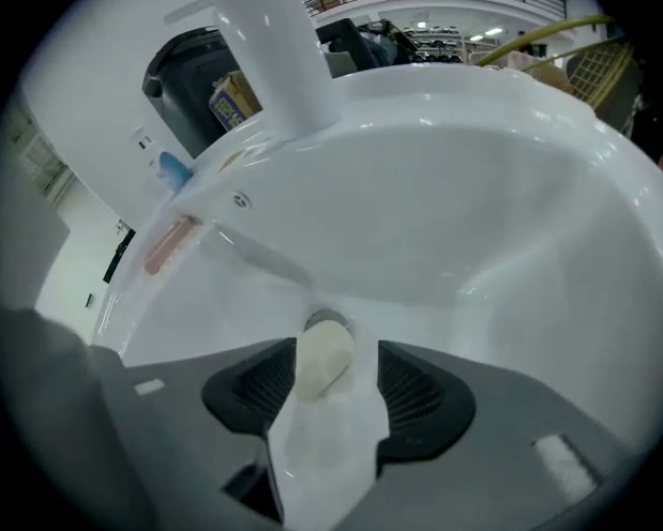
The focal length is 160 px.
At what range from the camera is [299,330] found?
0.198 metres

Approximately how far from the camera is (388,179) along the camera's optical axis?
3.55 inches

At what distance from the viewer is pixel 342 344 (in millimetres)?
171

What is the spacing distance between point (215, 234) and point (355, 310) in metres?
0.233

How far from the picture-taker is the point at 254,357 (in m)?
0.065

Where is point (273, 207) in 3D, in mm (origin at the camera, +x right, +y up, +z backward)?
(-57, 57, -148)

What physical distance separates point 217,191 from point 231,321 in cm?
17.6

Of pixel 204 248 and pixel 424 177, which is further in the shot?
pixel 204 248

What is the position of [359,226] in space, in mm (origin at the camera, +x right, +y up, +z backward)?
(23, 32, -129)

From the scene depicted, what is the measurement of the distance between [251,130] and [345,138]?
176mm

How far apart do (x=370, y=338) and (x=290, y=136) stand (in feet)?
0.668

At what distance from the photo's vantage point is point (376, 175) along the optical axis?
0.295ft

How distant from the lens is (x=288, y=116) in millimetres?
81

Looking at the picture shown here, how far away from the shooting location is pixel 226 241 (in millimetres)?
229

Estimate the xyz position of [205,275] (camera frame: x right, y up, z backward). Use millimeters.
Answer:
(-186, -16, -204)

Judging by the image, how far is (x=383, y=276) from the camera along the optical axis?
0.550ft

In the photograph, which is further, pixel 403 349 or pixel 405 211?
pixel 405 211

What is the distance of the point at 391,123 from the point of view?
2.75 inches

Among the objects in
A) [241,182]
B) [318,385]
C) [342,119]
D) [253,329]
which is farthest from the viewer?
[253,329]

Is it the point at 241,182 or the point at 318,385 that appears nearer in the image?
the point at 241,182

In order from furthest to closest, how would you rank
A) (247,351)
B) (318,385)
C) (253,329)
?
1. (253,329)
2. (318,385)
3. (247,351)

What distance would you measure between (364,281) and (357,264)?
25 mm
